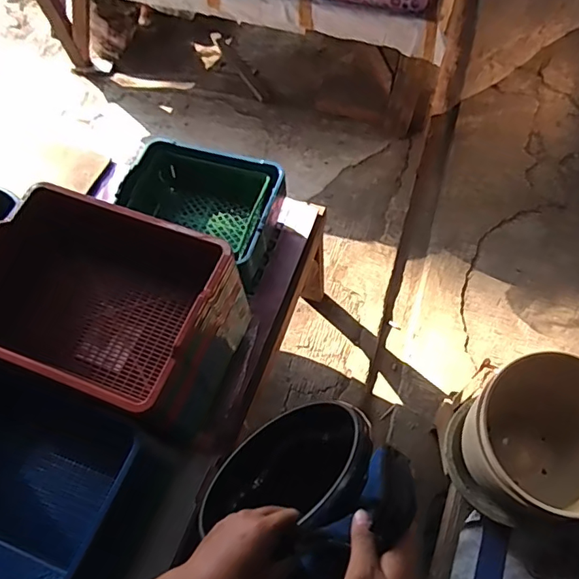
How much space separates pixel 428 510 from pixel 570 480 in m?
0.524

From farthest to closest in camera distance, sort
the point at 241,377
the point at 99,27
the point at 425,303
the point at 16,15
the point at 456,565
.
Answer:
the point at 16,15, the point at 99,27, the point at 425,303, the point at 241,377, the point at 456,565

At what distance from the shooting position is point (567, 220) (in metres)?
1.620

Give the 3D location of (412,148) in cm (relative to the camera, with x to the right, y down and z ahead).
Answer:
(44.7, -49.8, 182.8)

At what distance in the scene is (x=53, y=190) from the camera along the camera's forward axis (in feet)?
2.887

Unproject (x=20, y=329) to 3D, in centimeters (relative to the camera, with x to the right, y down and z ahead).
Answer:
(-48.1, 7.4, 90.4)

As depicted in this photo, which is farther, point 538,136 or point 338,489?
point 538,136

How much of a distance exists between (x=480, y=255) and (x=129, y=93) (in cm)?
149.8

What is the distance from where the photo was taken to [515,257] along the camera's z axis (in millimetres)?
1592

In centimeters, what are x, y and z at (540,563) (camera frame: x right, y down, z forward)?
(44.0, 47.8, 79.6)

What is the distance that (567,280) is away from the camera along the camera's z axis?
1.537 metres

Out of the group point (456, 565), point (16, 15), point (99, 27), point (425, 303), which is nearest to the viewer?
point (456, 565)

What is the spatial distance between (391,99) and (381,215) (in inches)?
15.50

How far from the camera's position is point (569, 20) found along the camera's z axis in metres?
2.011

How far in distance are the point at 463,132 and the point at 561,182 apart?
40.0 centimetres

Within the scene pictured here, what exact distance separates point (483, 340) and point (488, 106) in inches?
36.93

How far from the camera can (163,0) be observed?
5.618 feet

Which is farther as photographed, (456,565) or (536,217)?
(536,217)

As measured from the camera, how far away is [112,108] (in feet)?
6.779

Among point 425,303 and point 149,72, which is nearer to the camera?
point 425,303

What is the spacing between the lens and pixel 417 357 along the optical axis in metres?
1.494

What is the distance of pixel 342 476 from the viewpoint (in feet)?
1.565

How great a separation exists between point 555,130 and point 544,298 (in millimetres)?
656
